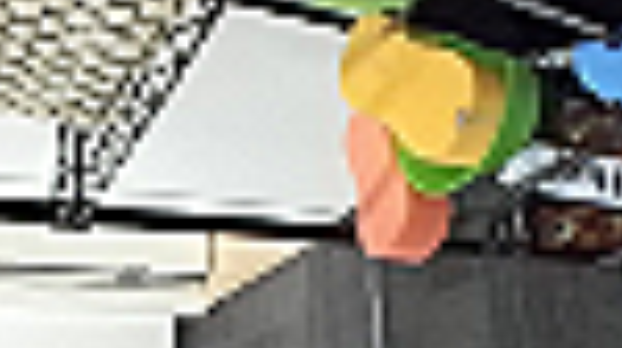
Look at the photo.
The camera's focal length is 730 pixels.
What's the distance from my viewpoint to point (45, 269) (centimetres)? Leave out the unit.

345

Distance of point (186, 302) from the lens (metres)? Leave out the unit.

3.75

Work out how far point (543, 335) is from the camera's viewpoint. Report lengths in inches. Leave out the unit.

60

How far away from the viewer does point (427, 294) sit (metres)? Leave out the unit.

1.96

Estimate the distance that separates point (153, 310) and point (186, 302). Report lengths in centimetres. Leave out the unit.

16

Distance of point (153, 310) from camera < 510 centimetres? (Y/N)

Y

